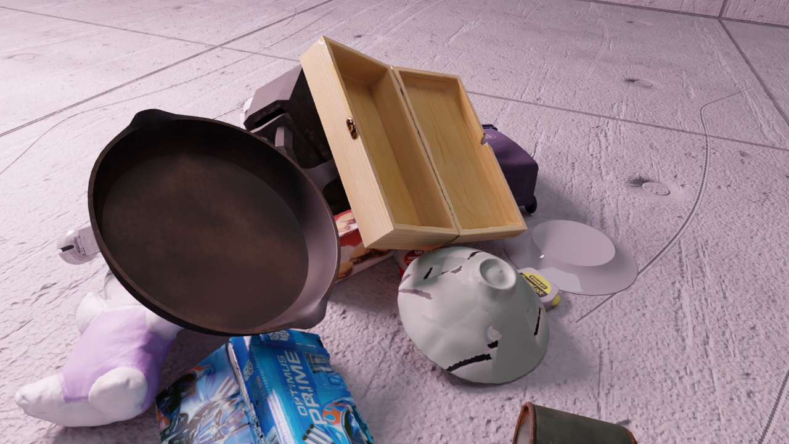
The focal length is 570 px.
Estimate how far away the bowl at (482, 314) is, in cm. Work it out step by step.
Edge pixels: (399, 316), (547, 316)
True span ≈ 15.2 cm
Span in pixels = 547 − 399 = 148 px
Distance from the camera = focal length × true span ÷ span in pixels = 570 × 15.2 ÷ 148 = 58.5 cm
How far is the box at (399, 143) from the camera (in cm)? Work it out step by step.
Edge pixels: (324, 36), (405, 250)
True span ≈ 27.8 cm
Span in pixels = √((405 − 324)² + (250 − 36)²) = 229 px
Distance from the camera = focal length × true span ÷ span in pixels = 570 × 27.8 ÷ 229 = 69.2 cm
